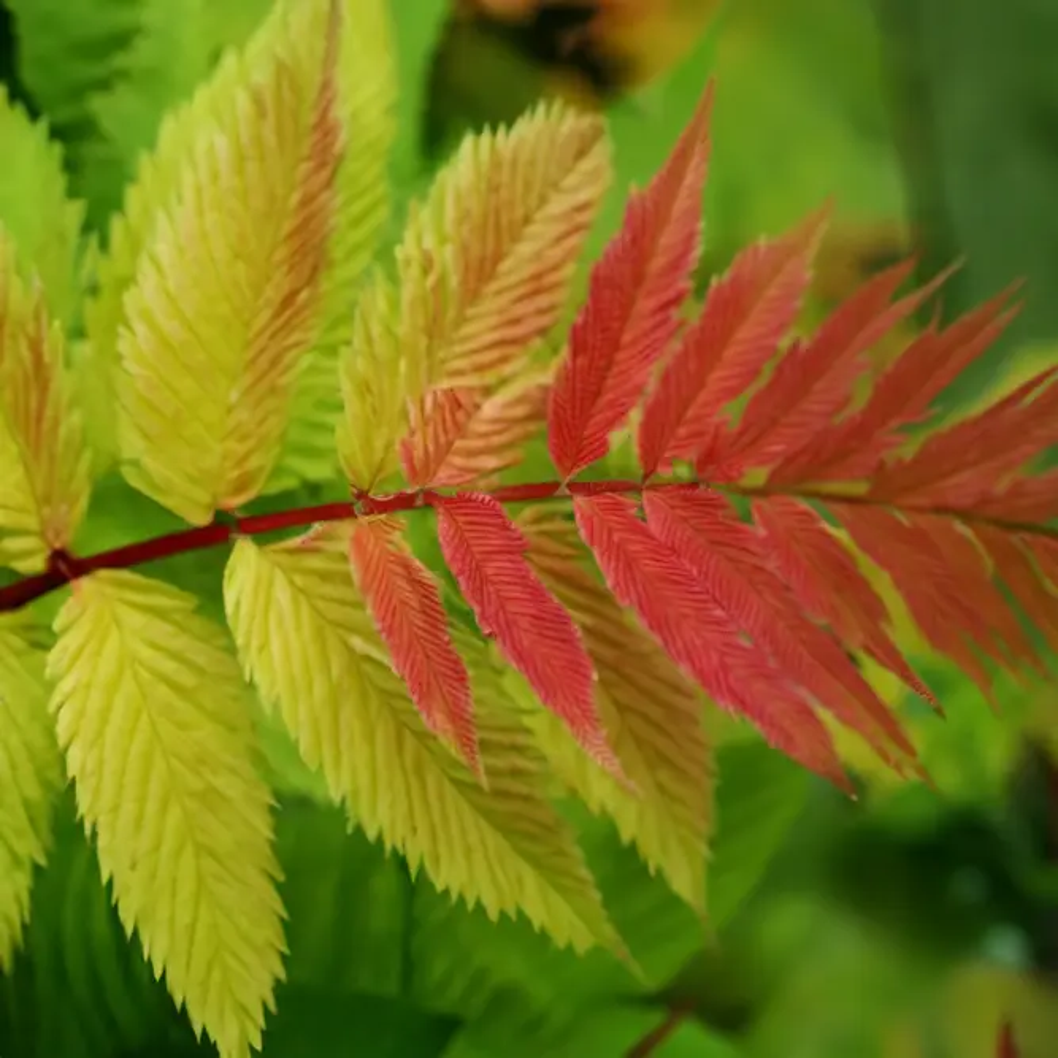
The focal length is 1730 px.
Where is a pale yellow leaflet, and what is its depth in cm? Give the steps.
Pixel: (397, 747)
Edges: (232, 557), (609, 944)
Apparent size = sqrt((609 - 232)^2 + (944 - 557)^2) = 540 px
Actual size ≈ 6.0 cm
Distance = focal length * actual size / apparent size = 1730 * 6.0 / 540 = 19.2 cm
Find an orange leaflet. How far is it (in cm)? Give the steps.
Pixel: (630, 305)
Edges: (563, 476), (709, 89)
Apparent size = sqrt((709 - 563)^2 + (476 - 89)^2) = 414 px
Actual size ≈ 4.6 cm
Distance = focal length * actual size / apparent size = 1730 * 4.6 / 414 = 19.2 cm
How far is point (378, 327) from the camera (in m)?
0.195
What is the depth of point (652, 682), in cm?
20.5
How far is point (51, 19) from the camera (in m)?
0.234
